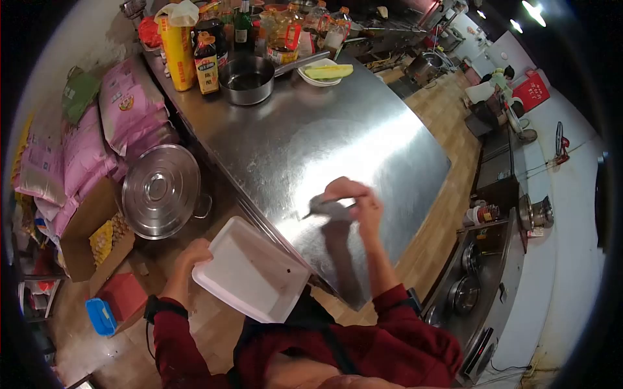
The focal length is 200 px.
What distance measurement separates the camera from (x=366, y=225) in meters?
0.412

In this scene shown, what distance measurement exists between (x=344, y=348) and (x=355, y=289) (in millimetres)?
290

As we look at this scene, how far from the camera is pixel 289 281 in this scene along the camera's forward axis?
2.129ft

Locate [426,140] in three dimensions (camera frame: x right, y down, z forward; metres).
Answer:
(0.522, -0.271, 0.725)

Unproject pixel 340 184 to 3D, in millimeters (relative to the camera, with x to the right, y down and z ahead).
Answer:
(78, -41, 457)

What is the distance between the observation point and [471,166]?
2075mm

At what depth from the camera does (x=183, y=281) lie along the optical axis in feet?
1.241

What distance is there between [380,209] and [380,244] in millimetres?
77

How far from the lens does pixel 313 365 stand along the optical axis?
0.612 feet

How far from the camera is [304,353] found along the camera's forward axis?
210mm

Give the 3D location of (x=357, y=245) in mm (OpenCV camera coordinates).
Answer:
(138, 116, 517)

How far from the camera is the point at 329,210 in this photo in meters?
0.529

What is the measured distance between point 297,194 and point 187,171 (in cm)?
56.9

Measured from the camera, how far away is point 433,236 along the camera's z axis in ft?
5.203

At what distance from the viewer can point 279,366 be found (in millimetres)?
192
